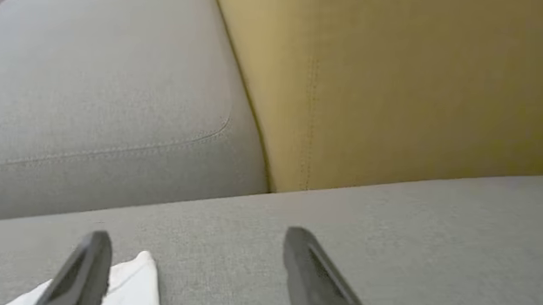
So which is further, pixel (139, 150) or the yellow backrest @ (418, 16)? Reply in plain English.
It would be pixel (139, 150).
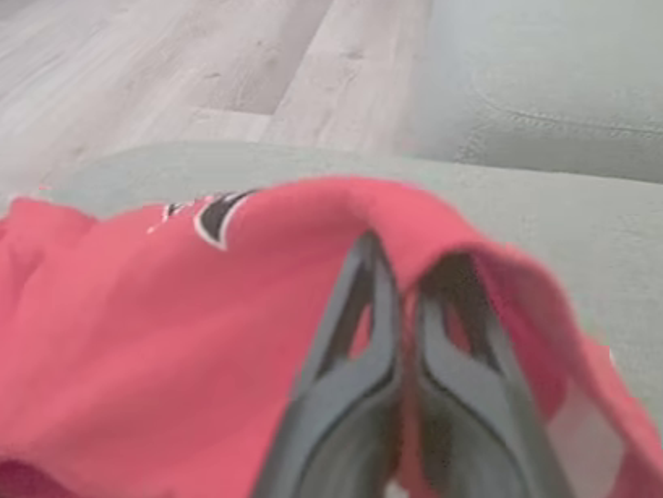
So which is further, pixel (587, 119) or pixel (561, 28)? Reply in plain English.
It would be pixel (561, 28).
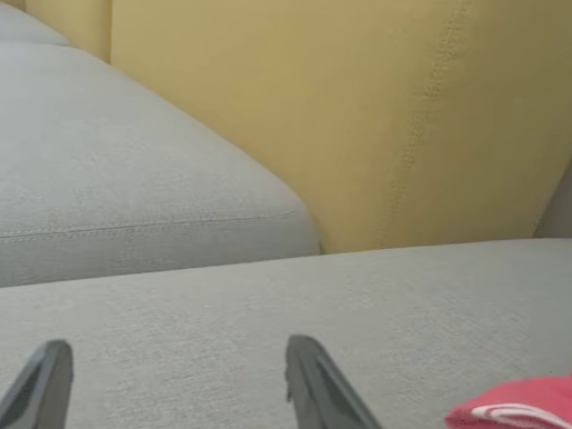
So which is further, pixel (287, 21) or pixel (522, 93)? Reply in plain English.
It would be pixel (287, 21).
